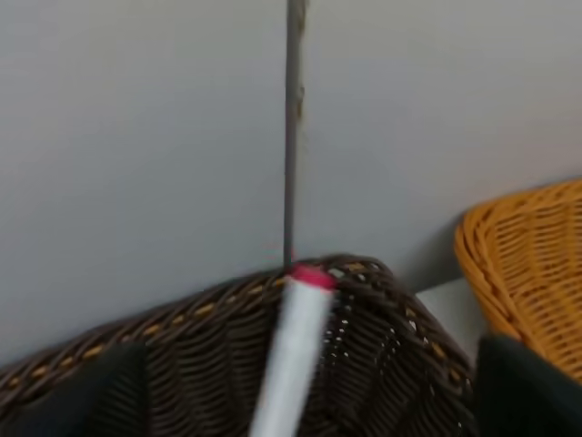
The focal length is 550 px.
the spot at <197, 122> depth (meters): 0.205
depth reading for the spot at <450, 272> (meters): 0.377
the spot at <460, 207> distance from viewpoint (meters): 0.319
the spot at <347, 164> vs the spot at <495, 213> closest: spot at <347, 164>
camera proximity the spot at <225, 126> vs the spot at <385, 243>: spot at <225, 126>
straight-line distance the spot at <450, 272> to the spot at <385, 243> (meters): 0.087
